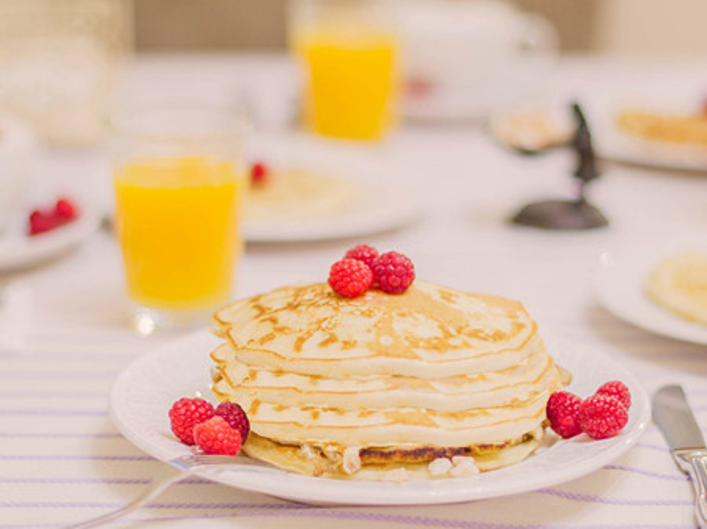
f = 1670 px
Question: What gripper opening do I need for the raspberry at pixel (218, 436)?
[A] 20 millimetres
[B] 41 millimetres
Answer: [A]

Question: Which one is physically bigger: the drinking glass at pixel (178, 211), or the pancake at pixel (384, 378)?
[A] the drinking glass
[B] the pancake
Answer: [B]

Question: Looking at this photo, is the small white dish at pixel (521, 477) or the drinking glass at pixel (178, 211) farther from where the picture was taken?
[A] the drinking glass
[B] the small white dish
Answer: [A]

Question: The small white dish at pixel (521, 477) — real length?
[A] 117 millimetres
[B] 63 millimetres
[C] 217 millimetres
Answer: [C]

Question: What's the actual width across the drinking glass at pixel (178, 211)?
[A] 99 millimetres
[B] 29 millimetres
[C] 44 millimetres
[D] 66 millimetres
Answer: [D]

